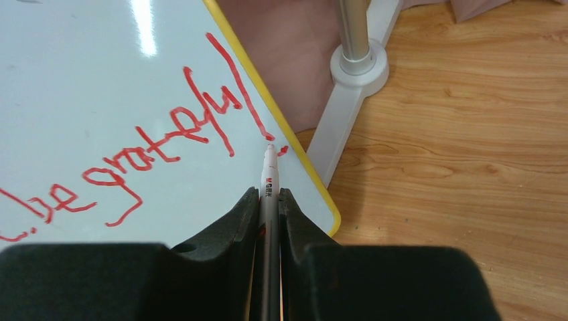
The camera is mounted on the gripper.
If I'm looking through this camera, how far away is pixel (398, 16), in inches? The depth is 12.6 in.
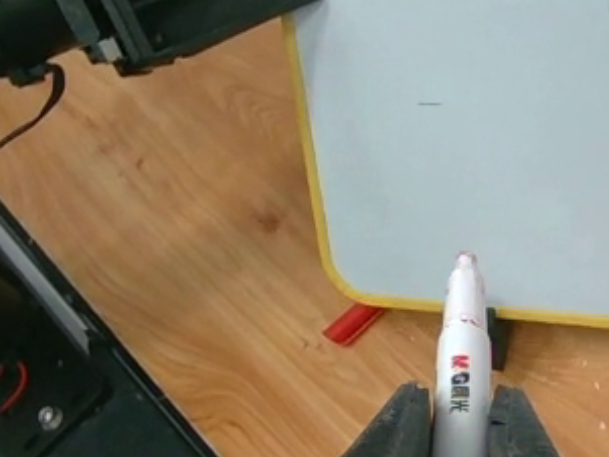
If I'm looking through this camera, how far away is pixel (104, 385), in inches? The depth is 21.4 in.
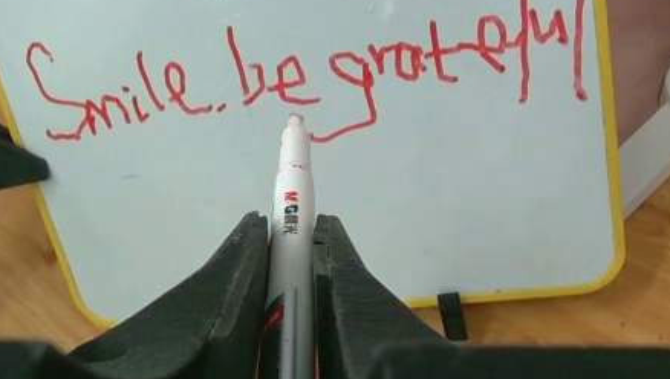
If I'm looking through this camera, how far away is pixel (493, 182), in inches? The depth is 14.1 in.
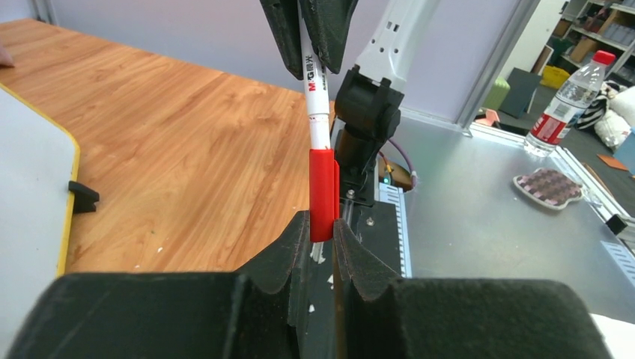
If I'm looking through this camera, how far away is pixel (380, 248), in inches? The depth is 15.6 in.
